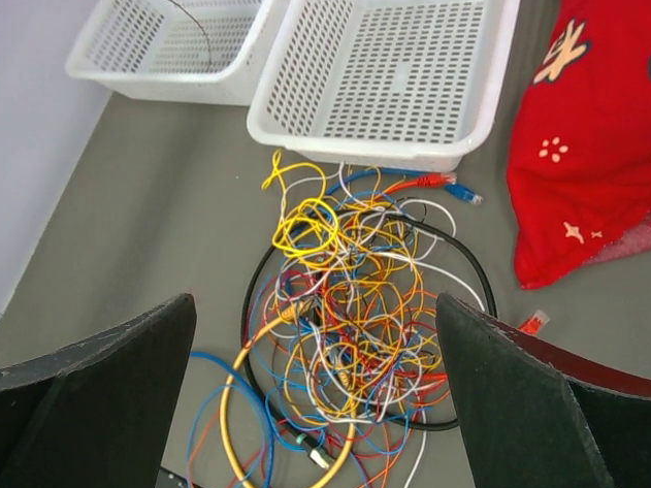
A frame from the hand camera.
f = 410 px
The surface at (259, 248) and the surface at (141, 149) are 12.1 inches apart.
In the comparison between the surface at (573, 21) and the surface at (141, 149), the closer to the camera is the surface at (573, 21).
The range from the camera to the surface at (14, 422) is 2.4 inches.
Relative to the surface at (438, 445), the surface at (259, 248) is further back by 5.7 inches.
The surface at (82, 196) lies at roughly 26.6 inches from the camera.
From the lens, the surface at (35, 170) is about 28.0 inches away.
